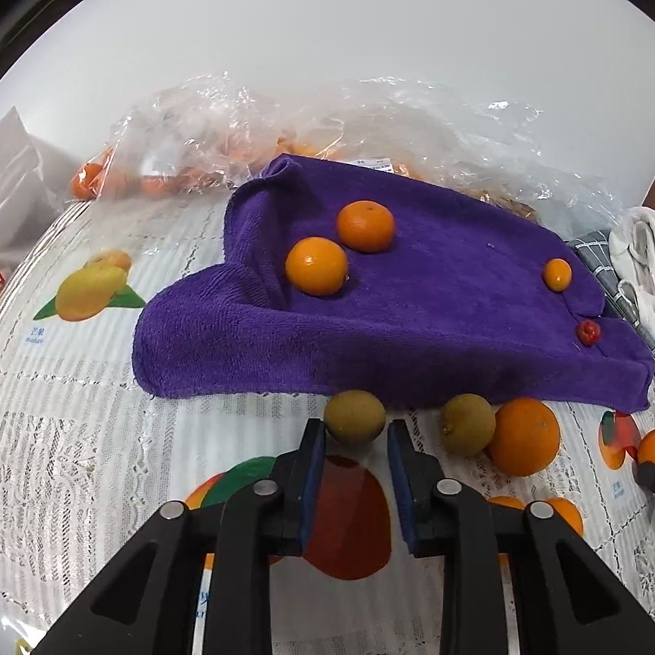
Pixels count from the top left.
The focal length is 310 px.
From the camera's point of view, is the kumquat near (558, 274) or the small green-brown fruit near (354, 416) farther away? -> kumquat
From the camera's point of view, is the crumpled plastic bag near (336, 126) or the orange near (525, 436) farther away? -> crumpled plastic bag
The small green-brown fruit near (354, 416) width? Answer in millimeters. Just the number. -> 25
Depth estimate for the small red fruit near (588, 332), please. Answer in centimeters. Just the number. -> 22
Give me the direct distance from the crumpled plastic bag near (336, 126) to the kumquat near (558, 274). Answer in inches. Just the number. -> 10
